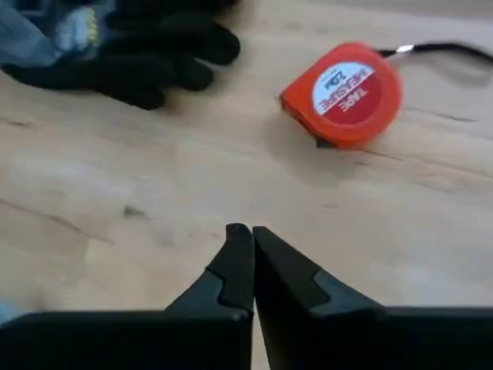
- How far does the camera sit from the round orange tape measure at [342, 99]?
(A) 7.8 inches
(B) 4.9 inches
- A
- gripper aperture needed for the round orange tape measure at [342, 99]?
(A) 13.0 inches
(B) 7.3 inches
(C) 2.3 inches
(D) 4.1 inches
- C
